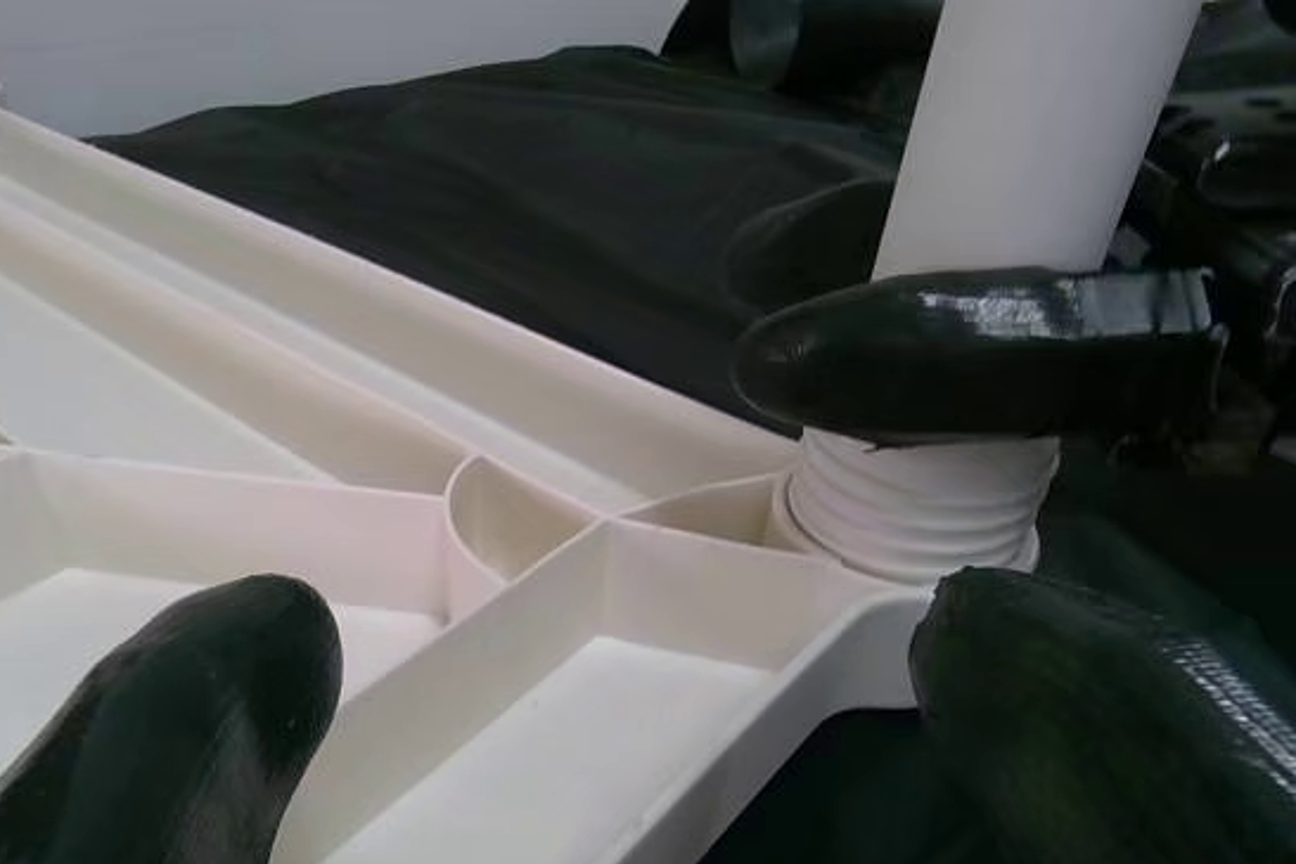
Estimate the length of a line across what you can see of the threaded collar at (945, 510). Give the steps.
True span ≈ 3.8 cm
Endpoints: (787, 504), (1033, 514)
Apparent span = √((1033 - 787)² + (514 - 504)²) = 246 px
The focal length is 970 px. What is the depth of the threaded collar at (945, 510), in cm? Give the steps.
Depth = focal length × true span / apparent span = 970 × 3.8 / 246 = 15.0 cm
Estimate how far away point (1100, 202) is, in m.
0.132
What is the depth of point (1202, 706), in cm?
6.6
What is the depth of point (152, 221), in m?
0.305
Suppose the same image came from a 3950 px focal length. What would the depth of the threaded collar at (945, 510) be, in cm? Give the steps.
Depth = focal length × true span / apparent span = 3950 × 3.8 / 246 = 61.0 cm
